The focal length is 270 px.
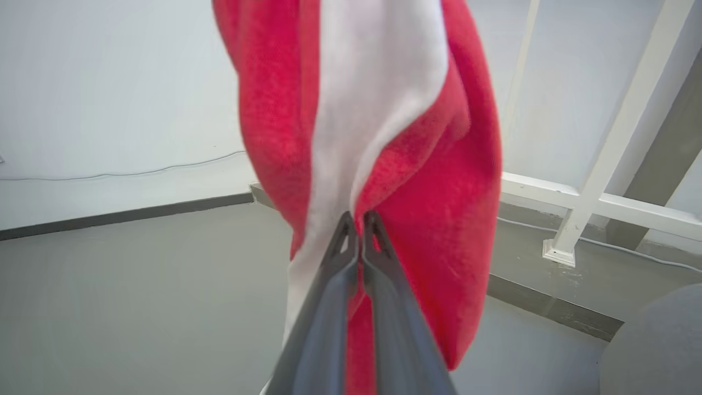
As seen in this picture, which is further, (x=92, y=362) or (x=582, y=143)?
(x=582, y=143)

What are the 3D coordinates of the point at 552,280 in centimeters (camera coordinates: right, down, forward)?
(46.5, 19.6, 60.7)

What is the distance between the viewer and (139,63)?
2.513ft

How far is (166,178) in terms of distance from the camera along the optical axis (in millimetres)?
982

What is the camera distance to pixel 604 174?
53.6cm

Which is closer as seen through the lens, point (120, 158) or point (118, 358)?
point (118, 358)

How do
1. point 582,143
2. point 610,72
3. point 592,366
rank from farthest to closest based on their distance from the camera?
point 582,143, point 610,72, point 592,366

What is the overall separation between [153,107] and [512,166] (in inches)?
45.61

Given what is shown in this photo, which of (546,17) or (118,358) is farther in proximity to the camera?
(546,17)

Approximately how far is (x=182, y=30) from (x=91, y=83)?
314 mm

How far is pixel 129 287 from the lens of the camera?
695 mm

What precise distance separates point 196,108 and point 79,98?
1.051 ft

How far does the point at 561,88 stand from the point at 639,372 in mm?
658

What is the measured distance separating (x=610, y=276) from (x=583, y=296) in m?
0.117

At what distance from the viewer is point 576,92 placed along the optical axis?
0.675 m

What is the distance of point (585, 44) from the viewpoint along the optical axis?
62.2 cm

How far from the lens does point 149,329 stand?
1.957 ft

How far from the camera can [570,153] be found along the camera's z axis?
74.3 cm

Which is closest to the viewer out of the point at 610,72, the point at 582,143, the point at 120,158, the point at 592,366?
the point at 592,366

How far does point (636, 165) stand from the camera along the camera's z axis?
2.247ft

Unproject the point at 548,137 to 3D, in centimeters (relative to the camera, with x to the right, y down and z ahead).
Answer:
(56.8, -16.4, 75.7)

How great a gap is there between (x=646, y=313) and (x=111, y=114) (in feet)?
4.375

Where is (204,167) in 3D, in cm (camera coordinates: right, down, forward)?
(-54.3, -10.4, 99.0)
